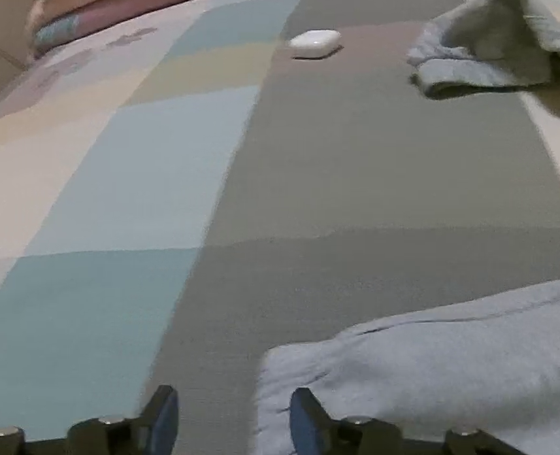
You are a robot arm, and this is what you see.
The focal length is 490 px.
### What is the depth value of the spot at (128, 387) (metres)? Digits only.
0.244

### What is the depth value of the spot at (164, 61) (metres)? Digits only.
0.639

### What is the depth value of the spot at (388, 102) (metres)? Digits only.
0.394

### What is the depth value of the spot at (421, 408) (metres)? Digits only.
0.161

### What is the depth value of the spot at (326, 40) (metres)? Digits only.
0.496

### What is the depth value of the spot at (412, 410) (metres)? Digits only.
0.161

